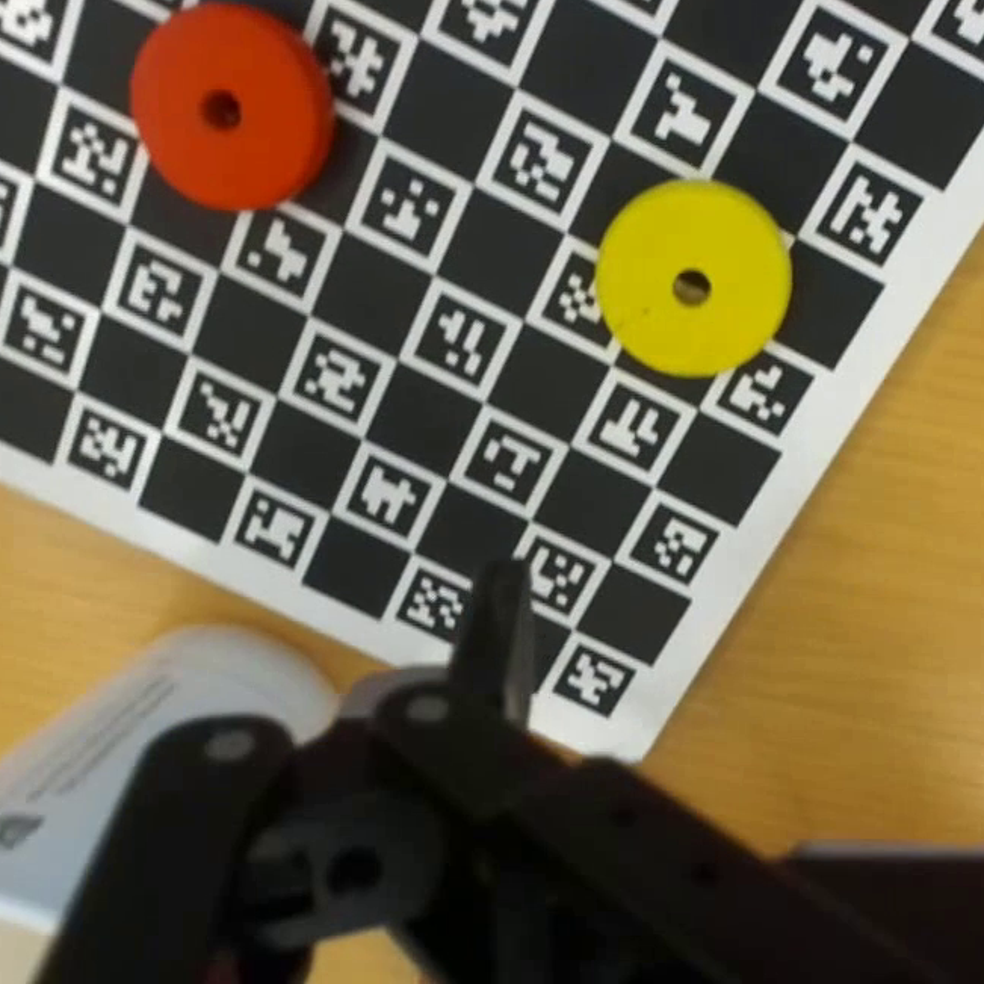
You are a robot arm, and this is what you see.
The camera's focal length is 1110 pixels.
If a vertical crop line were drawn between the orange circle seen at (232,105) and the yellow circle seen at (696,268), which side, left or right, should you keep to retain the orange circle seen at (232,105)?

left

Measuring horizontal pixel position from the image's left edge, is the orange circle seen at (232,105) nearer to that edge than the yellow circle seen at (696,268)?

yes

